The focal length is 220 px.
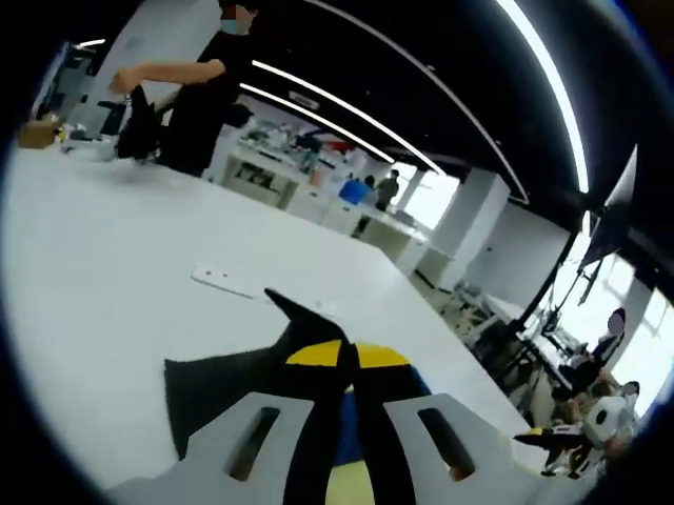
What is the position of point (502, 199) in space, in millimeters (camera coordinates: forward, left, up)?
(3536, -3079, 976)

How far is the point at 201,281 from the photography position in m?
0.33

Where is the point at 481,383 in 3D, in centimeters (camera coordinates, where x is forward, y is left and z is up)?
(42.7, -35.6, -35.4)

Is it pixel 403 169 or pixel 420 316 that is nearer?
pixel 420 316

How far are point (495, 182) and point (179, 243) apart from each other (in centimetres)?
442.1

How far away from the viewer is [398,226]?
296.1cm

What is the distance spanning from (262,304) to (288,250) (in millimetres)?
263

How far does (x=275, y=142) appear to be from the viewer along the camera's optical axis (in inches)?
191.72

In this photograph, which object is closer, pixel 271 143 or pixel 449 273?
pixel 449 273

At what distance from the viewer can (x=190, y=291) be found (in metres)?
0.29

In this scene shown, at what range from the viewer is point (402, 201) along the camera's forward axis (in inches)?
229.09

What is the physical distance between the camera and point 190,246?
38.5 centimetres

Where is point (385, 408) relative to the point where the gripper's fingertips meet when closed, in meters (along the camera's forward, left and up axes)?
(-0.066, -0.016, -0.002)

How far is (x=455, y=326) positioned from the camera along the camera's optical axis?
105.50 inches

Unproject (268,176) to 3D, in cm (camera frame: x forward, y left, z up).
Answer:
(438.5, 167.0, 155.0)

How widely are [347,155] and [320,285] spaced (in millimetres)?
5647

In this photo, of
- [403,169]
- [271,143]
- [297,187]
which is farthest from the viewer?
[403,169]

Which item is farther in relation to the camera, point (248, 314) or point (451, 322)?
point (451, 322)

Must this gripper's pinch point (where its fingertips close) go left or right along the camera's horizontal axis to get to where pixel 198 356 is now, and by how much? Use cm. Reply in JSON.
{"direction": "left", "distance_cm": 18.1}

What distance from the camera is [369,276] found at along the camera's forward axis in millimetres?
759

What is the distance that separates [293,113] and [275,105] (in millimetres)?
543

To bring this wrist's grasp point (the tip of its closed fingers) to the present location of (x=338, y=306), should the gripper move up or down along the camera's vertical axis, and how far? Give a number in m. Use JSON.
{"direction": "down", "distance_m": 0.078}

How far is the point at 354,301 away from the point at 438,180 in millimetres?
5475

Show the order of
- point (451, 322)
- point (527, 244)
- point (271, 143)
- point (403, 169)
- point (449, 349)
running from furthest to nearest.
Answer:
point (403, 169)
point (271, 143)
point (527, 244)
point (451, 322)
point (449, 349)

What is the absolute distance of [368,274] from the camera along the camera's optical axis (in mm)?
767

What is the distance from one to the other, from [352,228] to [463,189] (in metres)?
2.80

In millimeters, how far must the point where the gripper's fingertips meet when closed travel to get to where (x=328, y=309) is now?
345
